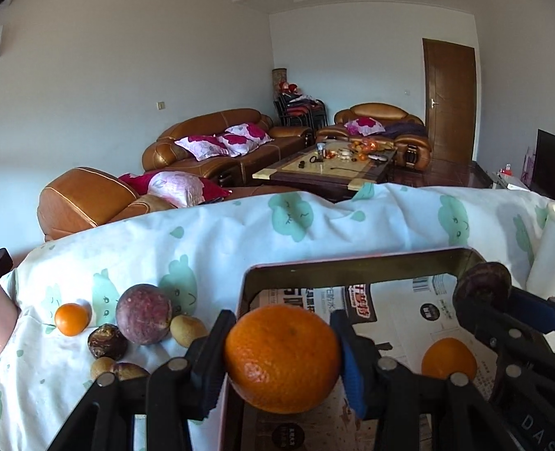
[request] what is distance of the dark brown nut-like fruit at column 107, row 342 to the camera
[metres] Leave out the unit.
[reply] 0.156
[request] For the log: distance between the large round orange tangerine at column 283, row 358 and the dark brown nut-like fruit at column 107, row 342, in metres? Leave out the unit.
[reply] 0.172
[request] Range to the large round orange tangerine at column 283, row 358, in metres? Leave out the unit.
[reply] 0.075
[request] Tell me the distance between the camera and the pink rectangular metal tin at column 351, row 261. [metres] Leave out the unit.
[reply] 0.183
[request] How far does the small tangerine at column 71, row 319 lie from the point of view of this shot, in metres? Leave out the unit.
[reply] 0.177
